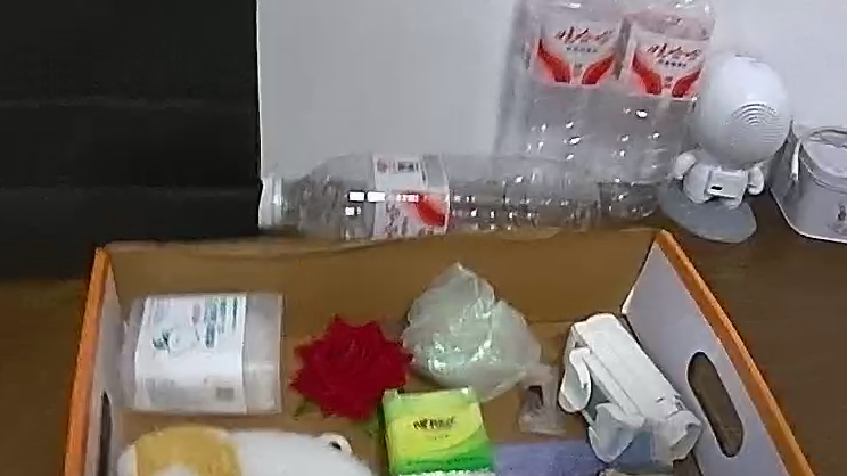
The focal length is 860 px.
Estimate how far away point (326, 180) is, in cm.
53.4
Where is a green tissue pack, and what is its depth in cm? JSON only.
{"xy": [436, 444], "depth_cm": 40.8}
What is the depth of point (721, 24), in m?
0.565
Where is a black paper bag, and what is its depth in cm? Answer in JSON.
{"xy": [47, 17], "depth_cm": 42.9}
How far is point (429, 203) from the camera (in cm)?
52.3
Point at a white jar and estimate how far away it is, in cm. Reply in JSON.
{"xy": [206, 353], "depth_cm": 43.2}
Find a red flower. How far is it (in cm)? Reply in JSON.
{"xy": [351, 368], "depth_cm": 45.0}
